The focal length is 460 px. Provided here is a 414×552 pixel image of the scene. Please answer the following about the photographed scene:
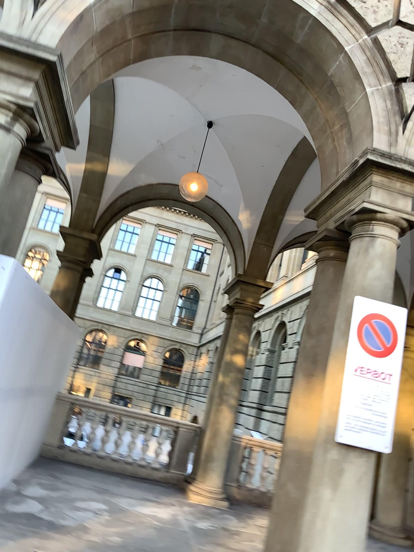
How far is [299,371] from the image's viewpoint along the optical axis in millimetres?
3939

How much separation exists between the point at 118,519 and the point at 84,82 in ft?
14.3

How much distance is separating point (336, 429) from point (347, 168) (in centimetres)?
209

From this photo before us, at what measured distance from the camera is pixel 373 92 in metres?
3.76

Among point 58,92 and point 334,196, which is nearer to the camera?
point 58,92

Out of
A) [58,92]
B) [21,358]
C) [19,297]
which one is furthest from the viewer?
[21,358]

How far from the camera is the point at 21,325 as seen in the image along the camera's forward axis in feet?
13.8

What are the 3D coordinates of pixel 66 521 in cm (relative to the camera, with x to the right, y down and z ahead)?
(-132, 237, 433)

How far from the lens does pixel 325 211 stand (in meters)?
4.05

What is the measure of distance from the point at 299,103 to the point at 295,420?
10.3 ft

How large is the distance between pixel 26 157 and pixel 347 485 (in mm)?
3431

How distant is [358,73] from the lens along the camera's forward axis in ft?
12.5

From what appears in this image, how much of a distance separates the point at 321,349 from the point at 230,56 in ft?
10.3

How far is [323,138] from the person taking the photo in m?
4.54

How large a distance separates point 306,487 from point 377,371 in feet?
3.07

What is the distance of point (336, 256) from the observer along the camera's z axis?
3986mm

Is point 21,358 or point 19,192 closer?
point 19,192

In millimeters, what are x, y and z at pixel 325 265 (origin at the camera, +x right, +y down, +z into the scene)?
(1034, -43, 3975)

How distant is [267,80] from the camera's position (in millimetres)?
4887

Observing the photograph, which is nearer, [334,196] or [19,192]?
[19,192]

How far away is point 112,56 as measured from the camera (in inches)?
171

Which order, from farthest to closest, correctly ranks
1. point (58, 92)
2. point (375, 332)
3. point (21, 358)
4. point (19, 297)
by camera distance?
point (21, 358), point (19, 297), point (58, 92), point (375, 332)

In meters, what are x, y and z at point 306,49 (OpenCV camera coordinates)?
(0.91, -2.00, 4.16)
